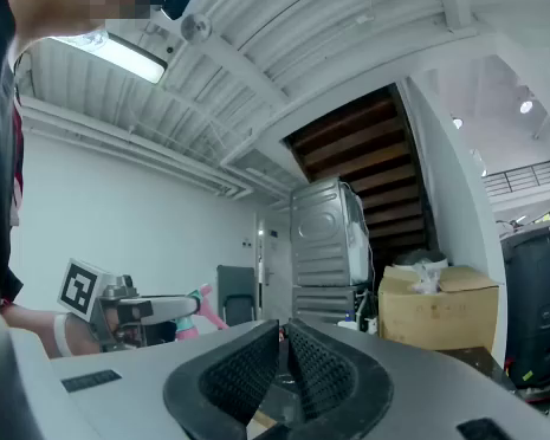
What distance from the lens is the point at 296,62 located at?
1.24 meters

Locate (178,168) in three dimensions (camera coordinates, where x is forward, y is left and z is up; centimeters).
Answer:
(217.0, 127.1, 67.7)

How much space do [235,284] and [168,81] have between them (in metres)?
2.46

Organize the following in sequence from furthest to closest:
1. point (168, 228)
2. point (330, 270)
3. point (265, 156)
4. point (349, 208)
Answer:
point (265, 156)
point (168, 228)
point (349, 208)
point (330, 270)

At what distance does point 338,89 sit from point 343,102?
0.14m

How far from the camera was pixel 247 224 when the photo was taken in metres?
3.03

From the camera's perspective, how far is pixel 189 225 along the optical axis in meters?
2.30

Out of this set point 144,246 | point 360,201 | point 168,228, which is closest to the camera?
point 360,201

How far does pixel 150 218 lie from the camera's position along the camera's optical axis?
195.6 cm

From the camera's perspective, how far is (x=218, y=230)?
2595 mm

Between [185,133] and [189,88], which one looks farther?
[185,133]

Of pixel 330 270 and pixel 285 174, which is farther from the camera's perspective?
pixel 285 174

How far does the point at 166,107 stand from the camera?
5.224 ft

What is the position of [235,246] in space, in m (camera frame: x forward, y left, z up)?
(2.750, 0.613, -0.413)

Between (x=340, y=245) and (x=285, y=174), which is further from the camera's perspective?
(x=285, y=174)

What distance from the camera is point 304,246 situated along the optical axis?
1367 millimetres

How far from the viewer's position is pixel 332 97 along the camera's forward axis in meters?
1.33

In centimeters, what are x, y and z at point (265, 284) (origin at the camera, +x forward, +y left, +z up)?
(288.7, 16.8, -108.2)

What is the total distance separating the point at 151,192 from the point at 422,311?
8.942ft

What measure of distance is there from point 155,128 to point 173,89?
2.380 ft

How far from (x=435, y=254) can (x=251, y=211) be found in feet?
8.88

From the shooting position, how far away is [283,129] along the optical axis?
170.5cm

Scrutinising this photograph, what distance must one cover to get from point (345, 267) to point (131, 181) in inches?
97.33
